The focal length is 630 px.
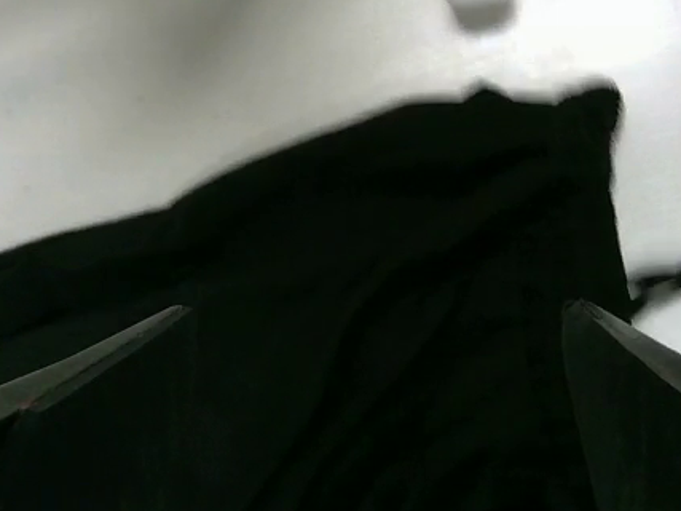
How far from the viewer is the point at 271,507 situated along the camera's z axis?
0.305 metres

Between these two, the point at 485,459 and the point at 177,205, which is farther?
the point at 177,205

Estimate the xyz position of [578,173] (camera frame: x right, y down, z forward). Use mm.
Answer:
(104, -36, 267)

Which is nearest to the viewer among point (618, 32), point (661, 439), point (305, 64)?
point (661, 439)

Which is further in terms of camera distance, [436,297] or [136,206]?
[136,206]

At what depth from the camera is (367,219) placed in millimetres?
299

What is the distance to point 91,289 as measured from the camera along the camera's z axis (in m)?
0.338

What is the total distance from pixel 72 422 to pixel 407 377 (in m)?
0.207

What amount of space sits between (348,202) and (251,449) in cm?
12.5

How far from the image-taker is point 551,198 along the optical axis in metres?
0.270

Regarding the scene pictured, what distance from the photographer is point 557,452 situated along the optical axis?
269 millimetres

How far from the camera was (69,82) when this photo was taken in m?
0.349

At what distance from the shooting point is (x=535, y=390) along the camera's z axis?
0.274 m

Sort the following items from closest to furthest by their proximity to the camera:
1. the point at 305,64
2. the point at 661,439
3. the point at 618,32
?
the point at 661,439, the point at 618,32, the point at 305,64

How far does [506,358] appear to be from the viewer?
0.278 m

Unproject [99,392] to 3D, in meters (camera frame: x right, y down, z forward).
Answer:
(-0.038, 0.022, 0.105)

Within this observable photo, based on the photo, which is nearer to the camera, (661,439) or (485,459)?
(661,439)

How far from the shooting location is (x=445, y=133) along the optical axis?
0.925ft

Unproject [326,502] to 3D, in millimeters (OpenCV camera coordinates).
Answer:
(-6, 115, 300)

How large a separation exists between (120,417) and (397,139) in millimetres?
204

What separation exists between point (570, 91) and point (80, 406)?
0.807 ft

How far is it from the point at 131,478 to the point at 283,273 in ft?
0.633

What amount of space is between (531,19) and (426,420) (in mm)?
189
